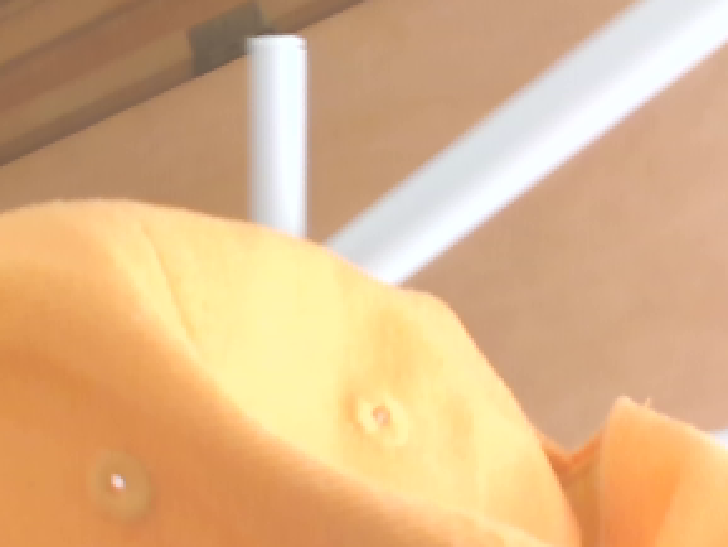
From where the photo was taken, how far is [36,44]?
174.5 centimetres

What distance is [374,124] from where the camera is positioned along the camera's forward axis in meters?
1.630

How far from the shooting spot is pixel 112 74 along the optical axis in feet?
5.634

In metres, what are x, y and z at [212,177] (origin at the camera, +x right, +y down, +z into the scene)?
(-0.165, -0.105, 1.667)

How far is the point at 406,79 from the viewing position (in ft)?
5.317

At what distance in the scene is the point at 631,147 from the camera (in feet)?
5.200

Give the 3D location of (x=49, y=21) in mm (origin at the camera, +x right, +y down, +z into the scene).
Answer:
(-361, -290, 1742)

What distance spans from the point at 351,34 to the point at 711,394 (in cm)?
52.8

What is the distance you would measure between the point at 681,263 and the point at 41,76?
0.742m

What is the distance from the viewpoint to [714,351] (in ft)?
5.204

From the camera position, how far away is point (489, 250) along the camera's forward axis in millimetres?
1624

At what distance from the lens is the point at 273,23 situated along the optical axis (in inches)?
65.67

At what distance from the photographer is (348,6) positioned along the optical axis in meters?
1.644

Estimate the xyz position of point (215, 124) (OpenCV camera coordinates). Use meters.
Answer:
(-0.161, -0.162, 1.657)
